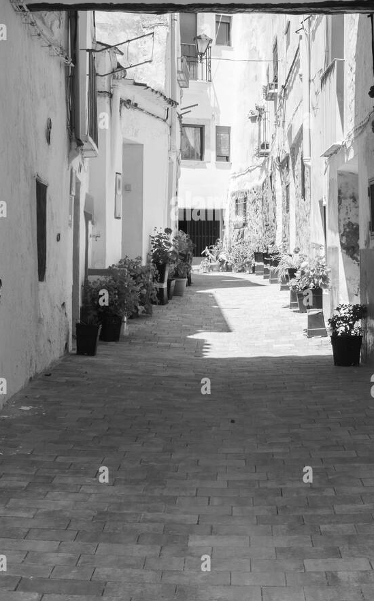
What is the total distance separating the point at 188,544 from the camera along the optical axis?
4.25m

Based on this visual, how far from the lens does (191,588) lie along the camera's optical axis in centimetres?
376

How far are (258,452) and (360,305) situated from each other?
4403 millimetres

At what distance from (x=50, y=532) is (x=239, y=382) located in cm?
438

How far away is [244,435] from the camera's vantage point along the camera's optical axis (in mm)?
6341

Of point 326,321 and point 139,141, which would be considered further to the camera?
point 139,141

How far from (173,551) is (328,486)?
4.26ft

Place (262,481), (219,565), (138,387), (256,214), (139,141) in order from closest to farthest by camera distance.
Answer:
(219,565) < (262,481) < (138,387) < (139,141) < (256,214)

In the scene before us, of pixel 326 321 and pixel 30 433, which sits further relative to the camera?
pixel 326 321

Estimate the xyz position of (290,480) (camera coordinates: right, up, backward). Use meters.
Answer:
(0.64, -1.11, -5.23)

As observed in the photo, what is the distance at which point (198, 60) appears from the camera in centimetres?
3050

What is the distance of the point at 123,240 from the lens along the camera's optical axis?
55.8 ft

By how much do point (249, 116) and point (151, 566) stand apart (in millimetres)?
26635

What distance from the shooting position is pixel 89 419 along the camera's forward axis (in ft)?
22.0

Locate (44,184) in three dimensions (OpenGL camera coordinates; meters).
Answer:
(-1.45, 1.18, -8.43)

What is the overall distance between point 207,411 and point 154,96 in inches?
447

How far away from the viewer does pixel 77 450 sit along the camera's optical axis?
19.1 feet

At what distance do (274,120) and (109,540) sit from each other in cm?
2131

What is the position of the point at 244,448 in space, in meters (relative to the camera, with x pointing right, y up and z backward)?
(0.41, -1.04, -5.98)

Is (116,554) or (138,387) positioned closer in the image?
(116,554)

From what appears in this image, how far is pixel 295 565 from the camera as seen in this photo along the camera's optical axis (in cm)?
400

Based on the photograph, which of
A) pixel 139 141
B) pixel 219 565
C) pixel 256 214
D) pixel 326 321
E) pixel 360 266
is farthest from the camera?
pixel 256 214

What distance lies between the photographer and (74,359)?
32.7ft
